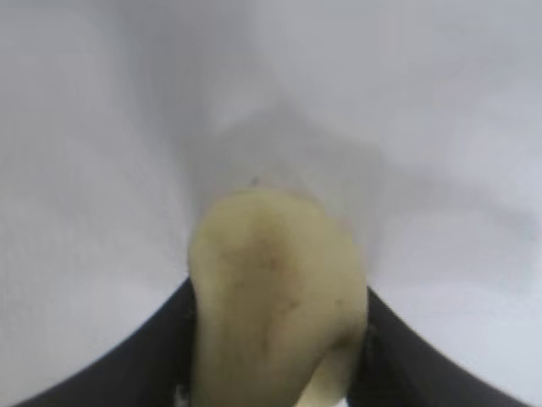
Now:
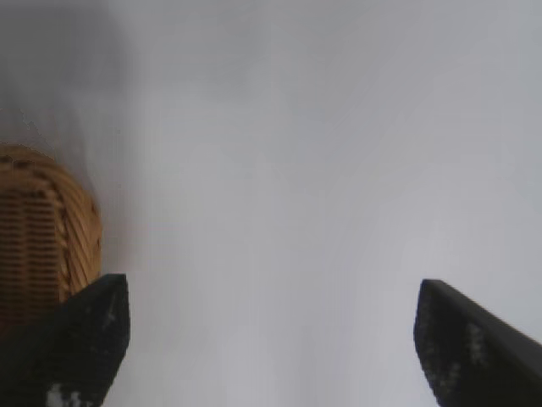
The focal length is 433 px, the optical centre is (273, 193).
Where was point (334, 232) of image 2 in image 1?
[297, 124]
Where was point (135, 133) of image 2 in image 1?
out of view
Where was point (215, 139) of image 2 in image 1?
out of view
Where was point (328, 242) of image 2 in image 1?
[286, 150]
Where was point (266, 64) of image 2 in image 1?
out of view
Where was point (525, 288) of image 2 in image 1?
out of view
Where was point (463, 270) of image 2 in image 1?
out of view
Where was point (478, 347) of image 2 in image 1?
on the gripper
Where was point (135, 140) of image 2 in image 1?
out of view
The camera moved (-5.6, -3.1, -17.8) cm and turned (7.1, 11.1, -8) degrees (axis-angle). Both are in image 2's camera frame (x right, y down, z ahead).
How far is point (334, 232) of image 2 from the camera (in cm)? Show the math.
Match in image 1: (297, 124)
Lens distortion: small
Corrected for the turn = (297, 124) rotated by (-7.1, -11.1, 8) degrees = (219, 176)
Shift in x = 219 - 334 = -115 px
Pixels from centre = 219 - 273 = -54 px
Depth = (focal length × move right - pixels from centre × move ahead) / shift = (433 × (-5.6) - (-54) × (-17.8)) / (-115) = (-2424.8 - 961.2) / (-115) = -3386 / (-115) = 29.4 cm
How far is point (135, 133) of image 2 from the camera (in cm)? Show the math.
Match in image 1: out of view, so can't triangulate
Estimated depth ≈ 29.6 cm
